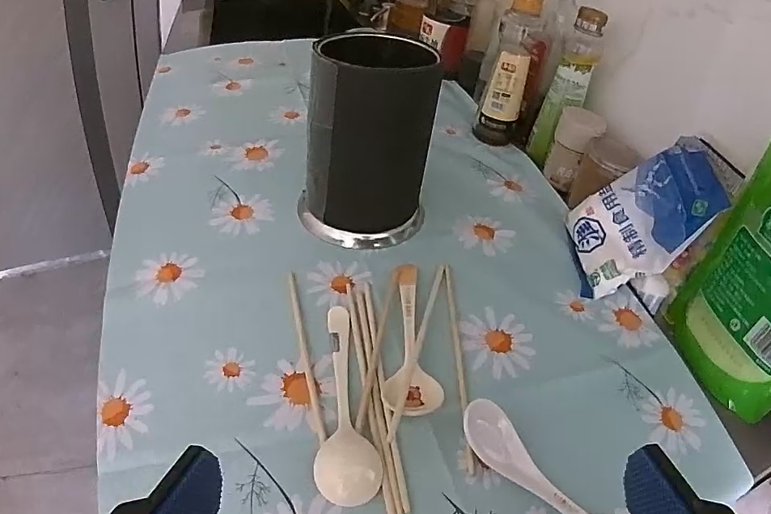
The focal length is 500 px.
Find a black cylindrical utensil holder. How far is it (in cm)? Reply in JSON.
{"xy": [374, 87], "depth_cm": 33.3}
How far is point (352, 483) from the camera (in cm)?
28.6
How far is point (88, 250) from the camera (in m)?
1.445
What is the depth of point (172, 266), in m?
0.385
